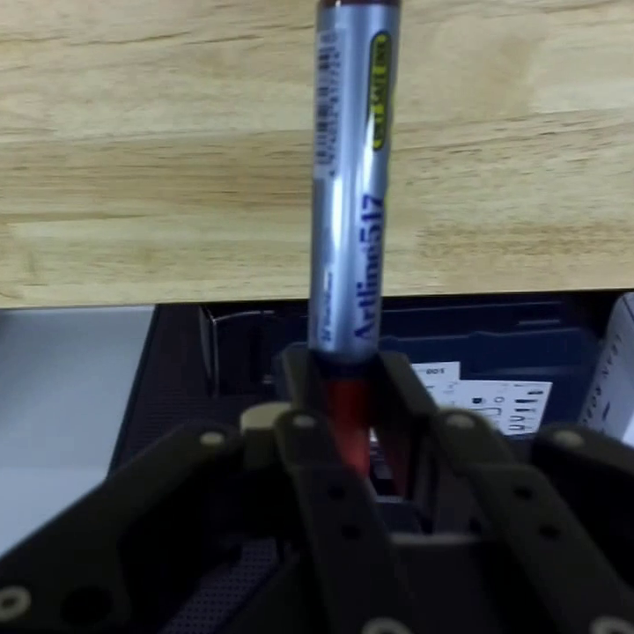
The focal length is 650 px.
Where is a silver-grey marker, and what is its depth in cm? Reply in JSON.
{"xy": [359, 36], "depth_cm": 13.7}
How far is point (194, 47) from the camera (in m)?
0.339
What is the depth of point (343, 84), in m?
0.142
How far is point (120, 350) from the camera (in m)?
1.225
